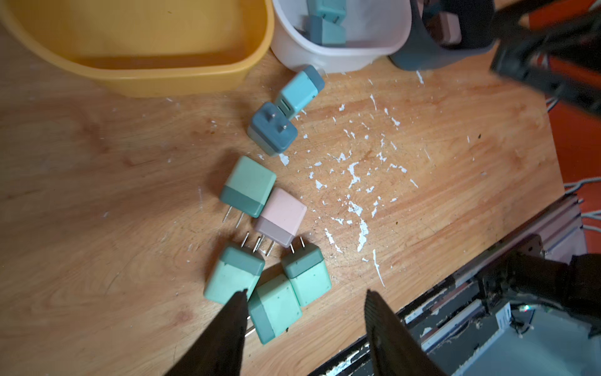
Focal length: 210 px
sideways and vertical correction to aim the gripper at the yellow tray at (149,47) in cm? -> left 14.4, then up 10.4
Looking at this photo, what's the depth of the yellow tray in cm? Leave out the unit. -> 19.5
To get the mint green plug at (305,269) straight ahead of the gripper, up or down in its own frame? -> down
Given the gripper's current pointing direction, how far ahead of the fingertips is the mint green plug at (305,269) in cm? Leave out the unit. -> 9.1
